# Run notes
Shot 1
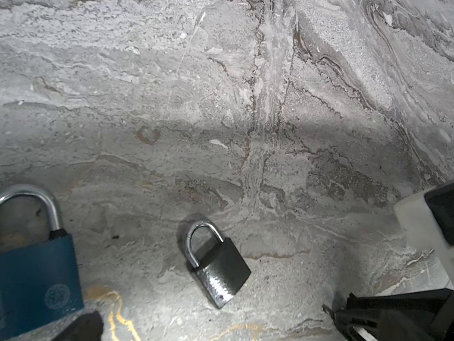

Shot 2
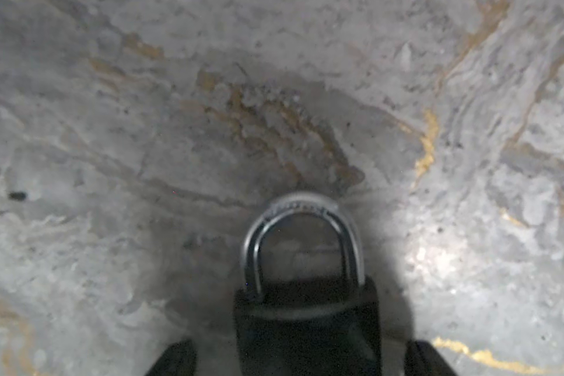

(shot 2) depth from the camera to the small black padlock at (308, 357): 8.4 centimetres
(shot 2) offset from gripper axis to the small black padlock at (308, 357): right 0.2 centimetres / up 1.2 centimetres
